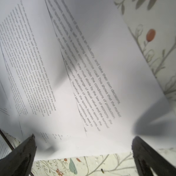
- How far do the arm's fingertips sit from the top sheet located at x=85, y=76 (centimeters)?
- 6.2 cm
